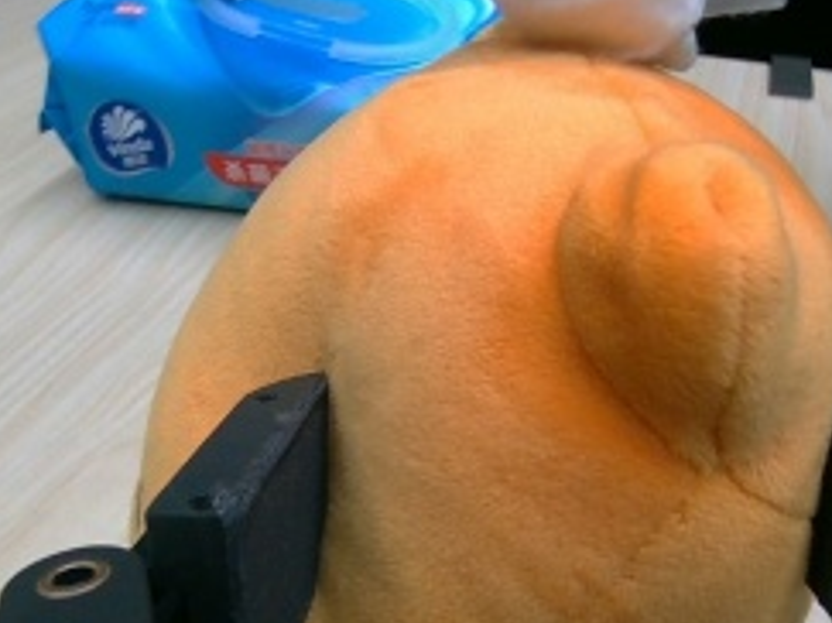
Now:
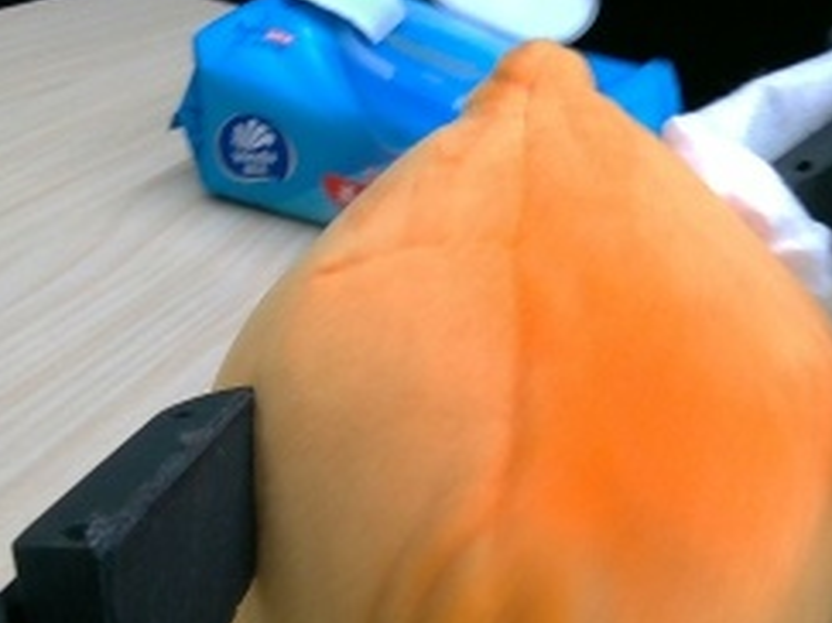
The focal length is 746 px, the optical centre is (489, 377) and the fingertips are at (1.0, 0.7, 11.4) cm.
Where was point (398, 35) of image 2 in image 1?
out of view
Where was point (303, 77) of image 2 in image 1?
[161, 49]
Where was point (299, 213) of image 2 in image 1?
[195, 200]
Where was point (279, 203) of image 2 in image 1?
[171, 193]
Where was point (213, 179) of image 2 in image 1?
[98, 178]
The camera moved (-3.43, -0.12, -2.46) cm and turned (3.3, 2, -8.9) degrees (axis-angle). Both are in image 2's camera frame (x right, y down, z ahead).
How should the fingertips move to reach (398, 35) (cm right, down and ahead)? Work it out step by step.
In image 1: out of view, so can't triangulate
Estimated depth ≈ 31.9 cm
Right of the camera = (x - centre x) × depth / focal length = (398 - 489) × 31.9 / 746 = -3.9 cm
Down from the camera = (y - centre y) × depth / focal length = (35 - 377) × 31.9 / 746 = -14.6 cm
Offset = (right, down, depth) - fingertips = (-3.9, -14.6, 31.9) - (1.0, 0.7, 11.4) = (-4.9, -15.3, 20.5) cm
Would closing now pinch that exact spot? no
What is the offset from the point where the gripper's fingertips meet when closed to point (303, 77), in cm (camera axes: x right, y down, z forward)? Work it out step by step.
In image 1: (161, 49)
Lens distortion: small
With the camera's turn undone = (161, 49) rotated by (-3.3, -2, 8.9) degrees = (190, 47)
Shift in x = 190 - 303 = -113 px
Pixels from centre = 190 - 489 = -299 px
Depth = (focal length × move right - pixels from centre × move ahead) / shift = (746 × (-3.43) - (-299) × (-2.46)) / (-113) = (-2558.78 - 735.54) / (-113) = -3294.32 / (-113) = 29.2 cm
Right of the camera = (x - centre x) × depth / focal length = (303 - 489) × 29.2 / 746 = -7.3 cm
Down from the camera = (y - centre y) × depth / focal length = (77 - 377) × 29.2 / 746 = -11.7 cm
Offset = (right, down, depth) - fingertips = (-7.3, -11.7, 29.2) - (1.0, 0.7, 11.4) = (-8.3, -12.4, 17.8) cm
Would closing now pinch that exact spot? no
